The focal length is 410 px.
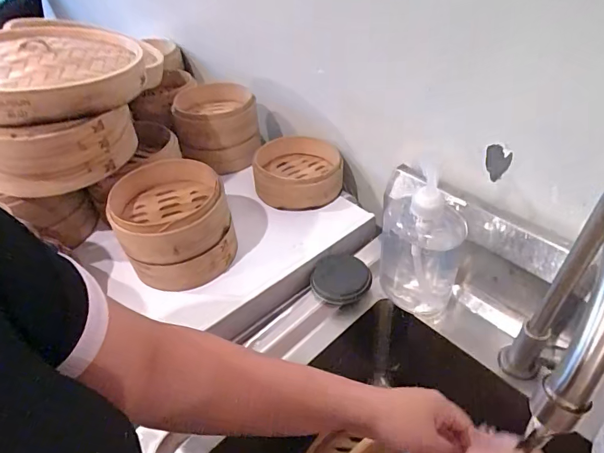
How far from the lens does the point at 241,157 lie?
0.73m

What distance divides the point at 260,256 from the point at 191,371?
0.891ft

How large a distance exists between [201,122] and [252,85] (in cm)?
18.8

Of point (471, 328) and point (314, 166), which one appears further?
point (314, 166)

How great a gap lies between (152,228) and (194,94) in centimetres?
43.4

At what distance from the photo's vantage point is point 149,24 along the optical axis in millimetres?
1068

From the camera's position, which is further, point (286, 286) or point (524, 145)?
point (286, 286)

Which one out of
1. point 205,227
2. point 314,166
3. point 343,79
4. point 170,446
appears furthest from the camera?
point 314,166

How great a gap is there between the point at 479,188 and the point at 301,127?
14.86 inches

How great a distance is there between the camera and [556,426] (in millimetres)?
204

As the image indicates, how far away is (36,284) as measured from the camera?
253 mm

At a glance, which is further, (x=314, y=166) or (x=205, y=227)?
(x=314, y=166)

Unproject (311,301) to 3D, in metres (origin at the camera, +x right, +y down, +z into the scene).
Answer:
(0.013, 0.102, 0.559)

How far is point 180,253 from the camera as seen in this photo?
49.5 cm

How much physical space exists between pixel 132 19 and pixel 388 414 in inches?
45.86

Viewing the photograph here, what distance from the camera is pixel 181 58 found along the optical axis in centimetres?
94.0

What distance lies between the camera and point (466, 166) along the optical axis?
54.3 centimetres

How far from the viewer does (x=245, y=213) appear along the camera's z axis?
26.03 inches

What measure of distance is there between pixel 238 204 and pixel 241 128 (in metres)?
0.15

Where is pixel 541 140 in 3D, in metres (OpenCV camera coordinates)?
(0.261, -0.094, 0.448)

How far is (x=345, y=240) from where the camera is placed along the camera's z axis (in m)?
0.59

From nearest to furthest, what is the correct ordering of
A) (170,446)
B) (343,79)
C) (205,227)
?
(170,446), (205,227), (343,79)

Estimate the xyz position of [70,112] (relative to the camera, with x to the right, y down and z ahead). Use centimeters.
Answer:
(-26.1, -12.8, 46.4)
